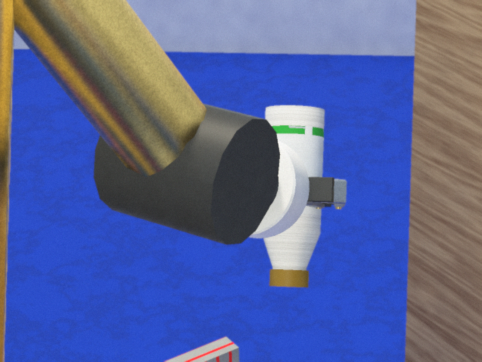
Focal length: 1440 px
How far does point (149, 25) lie from the point of view of this shot? 4.20 meters
Work out how far point (189, 75) is from the camera's viewpoint. 4.08 meters
From this vantage point, how far off is point (92, 320)? 3.02 meters
What distance separates point (56, 277) from the camera? 3.17 meters
Measure how far point (209, 313) and point (149, 25) are from each other. 1.39 meters
Quick one: depth of point (138, 246)? 3.27 meters
Looking at this photo, what's the depth of point (209, 313)? 3.03 meters
